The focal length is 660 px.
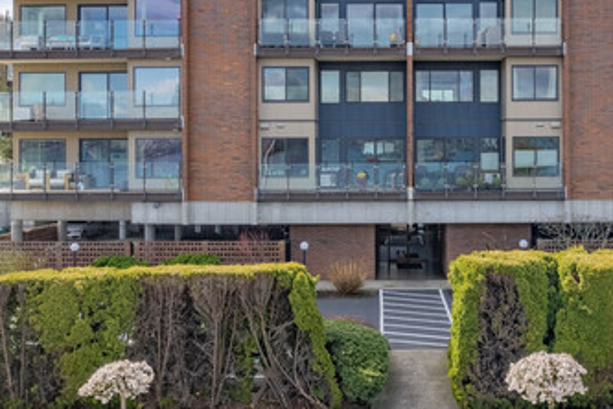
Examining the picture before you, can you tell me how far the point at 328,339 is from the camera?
1299 centimetres

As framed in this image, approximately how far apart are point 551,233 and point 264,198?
1043 centimetres

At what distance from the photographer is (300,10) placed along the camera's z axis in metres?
24.2

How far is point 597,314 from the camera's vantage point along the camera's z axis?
1190 cm

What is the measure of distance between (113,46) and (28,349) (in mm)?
13845

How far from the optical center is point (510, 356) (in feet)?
40.0

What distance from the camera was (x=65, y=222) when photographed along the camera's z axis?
27.6 meters

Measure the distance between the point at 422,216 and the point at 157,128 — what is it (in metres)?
9.97

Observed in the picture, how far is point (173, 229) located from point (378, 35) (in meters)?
11.0

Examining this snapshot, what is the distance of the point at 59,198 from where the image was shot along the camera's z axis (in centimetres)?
2486

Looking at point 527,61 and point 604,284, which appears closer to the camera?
point 604,284

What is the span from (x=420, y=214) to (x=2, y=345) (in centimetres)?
1403

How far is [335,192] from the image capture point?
77.8 feet

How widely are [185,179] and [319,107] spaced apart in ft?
18.2

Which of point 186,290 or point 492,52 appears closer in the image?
point 186,290

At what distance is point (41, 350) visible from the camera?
43.9 feet

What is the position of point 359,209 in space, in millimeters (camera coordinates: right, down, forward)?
(1956, 142, 23782)

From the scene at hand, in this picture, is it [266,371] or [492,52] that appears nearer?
[266,371]

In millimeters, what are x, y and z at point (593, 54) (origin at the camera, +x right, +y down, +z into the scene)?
(10364, -5394, 22288)

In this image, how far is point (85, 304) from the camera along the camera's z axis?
13.2 meters

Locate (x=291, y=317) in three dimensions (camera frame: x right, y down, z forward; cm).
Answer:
(-23, 209, 1279)
